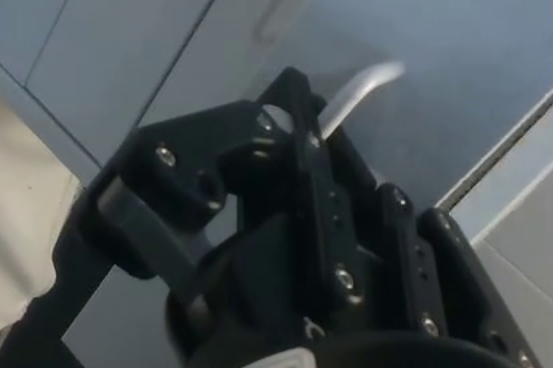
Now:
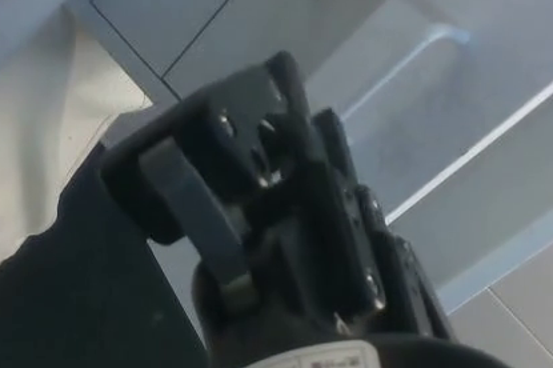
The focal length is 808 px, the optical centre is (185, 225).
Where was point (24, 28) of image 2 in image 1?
out of view
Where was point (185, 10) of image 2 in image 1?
[32, 10]
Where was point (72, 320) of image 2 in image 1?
out of view
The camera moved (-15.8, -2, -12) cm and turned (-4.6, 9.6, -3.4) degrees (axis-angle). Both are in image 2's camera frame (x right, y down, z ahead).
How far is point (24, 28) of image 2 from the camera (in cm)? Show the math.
Same point in image 1: out of view, so can't triangulate
Depth by eye: about 53.1 cm
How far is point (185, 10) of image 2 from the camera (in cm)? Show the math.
Same point in image 1: (32, 10)
Lens distortion: small
Without the rotation = (32, 10) rotated by (4.6, -9.6, 3.4) degrees = (-104, -87)
Shift in x = -104 - 185 = -289 px
Pixels from centre = -104 - 185 = -289 px
Depth = (focal length * move right - pixels from centre * move ahead) / shift = (808 * (-15.8) - (-289) * (-12)) / (-289) = (-12766.4 - 3468) / (-289) = -16234.4 / (-289) = 56.2 cm
